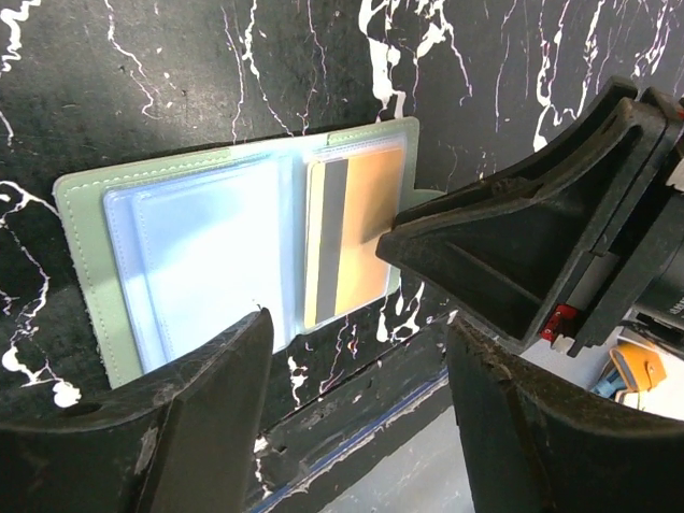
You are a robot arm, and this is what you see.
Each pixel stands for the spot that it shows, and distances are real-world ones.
est. distance pixel column 600, row 281 to pixel column 529, row 84: 15.6 centimetres
pixel column 112, row 181 depth (from camera): 15.2 centimetres
estimated depth of pixel column 59, row 177: 14.3 centimetres
pixel column 205, row 73 camera range: 15.9 centimetres
pixel column 600, row 281 depth value: 17.1 centimetres
straight-line distance pixel column 205, row 73 to pixel column 656, row 222: 15.7 centimetres
